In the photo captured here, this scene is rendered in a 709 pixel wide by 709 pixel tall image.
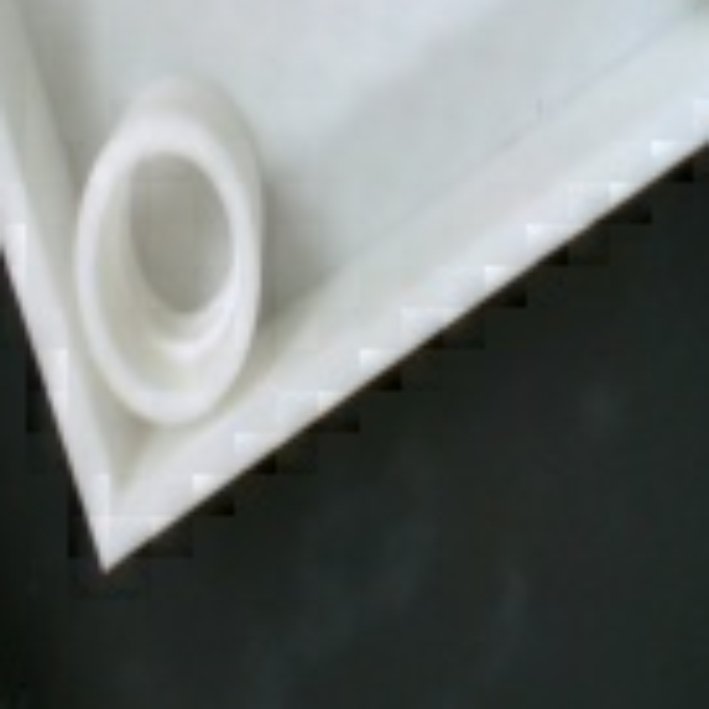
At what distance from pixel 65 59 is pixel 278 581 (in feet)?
0.26

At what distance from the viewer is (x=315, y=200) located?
0.17 metres

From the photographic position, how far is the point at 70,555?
186 mm

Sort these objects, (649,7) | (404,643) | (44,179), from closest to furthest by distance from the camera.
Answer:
(44,179), (649,7), (404,643)

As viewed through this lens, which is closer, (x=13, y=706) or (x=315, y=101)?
(x=315, y=101)

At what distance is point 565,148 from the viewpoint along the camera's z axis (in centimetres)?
16.2

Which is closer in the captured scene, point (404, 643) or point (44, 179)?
point (44, 179)

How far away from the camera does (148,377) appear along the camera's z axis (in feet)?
0.50

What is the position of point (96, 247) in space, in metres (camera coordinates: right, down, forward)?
(-0.046, -0.011, 0.146)

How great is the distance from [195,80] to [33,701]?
0.09 m

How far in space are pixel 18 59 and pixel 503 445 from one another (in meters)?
0.11

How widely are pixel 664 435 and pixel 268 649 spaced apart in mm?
97

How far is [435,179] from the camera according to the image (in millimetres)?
176

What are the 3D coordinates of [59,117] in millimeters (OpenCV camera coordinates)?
(-60, -27, 166)

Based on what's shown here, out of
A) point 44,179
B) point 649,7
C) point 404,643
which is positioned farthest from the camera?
point 404,643

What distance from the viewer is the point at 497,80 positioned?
0.570ft

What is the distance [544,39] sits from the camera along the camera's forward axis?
173 mm

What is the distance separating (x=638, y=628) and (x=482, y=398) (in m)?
0.05

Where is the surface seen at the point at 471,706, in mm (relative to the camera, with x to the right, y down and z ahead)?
(29, 48, 203)

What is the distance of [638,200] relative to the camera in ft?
0.60

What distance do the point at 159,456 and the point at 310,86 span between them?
5.3 centimetres

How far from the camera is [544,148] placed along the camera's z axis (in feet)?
0.55
